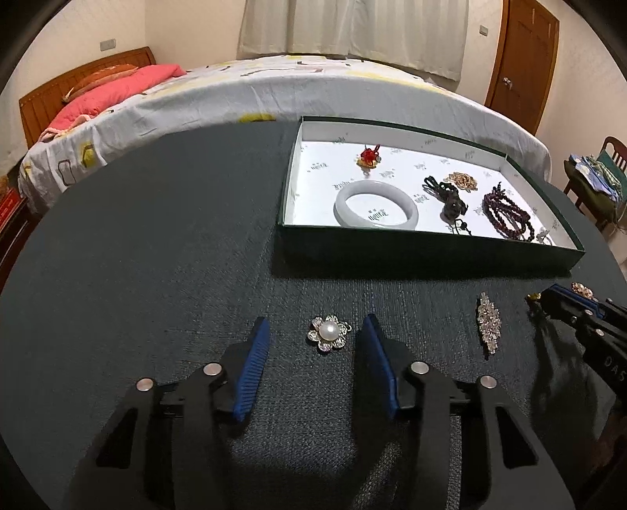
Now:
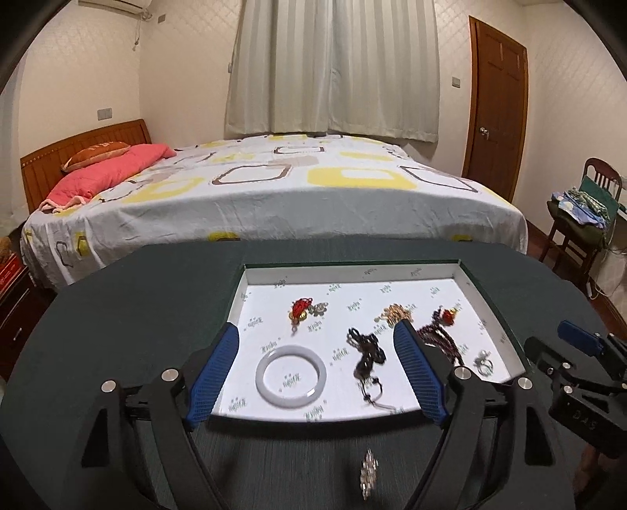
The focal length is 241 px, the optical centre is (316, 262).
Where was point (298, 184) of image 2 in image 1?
[340, 74]
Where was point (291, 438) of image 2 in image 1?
[393, 276]
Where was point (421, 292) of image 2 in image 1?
[476, 172]
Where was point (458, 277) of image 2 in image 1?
[505, 170]
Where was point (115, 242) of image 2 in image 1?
[127, 141]
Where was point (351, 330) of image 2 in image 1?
[428, 179]
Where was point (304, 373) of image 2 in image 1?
[389, 209]
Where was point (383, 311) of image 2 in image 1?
[448, 175]
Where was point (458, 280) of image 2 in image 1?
[505, 173]
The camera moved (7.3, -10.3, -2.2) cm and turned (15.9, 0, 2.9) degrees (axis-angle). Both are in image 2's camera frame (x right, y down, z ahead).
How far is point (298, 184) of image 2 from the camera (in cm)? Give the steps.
In image 1: (340, 74)
Lens distortion: too large to triangulate
Depth by eye ≈ 50.5 cm
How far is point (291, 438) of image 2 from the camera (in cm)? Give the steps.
In image 1: (393, 276)
Lens distortion: too large to triangulate
Depth by eye ≈ 16.6 cm
